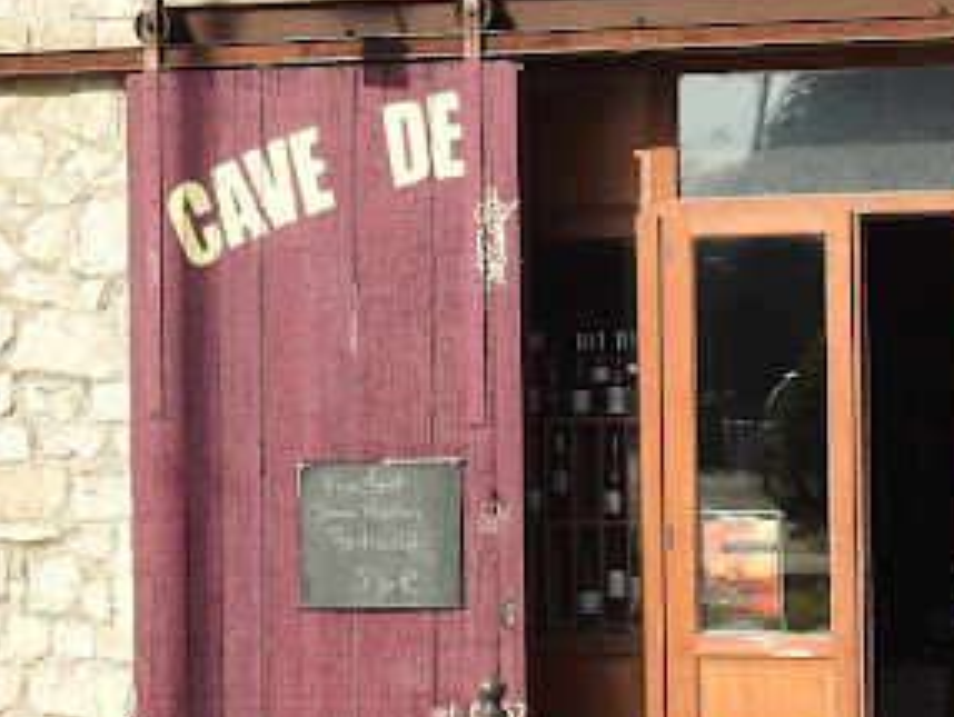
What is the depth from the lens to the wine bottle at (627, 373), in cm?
1072.7
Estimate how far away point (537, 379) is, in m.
10.828
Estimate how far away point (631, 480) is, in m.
10.711
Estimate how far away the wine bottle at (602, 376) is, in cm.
1078.1
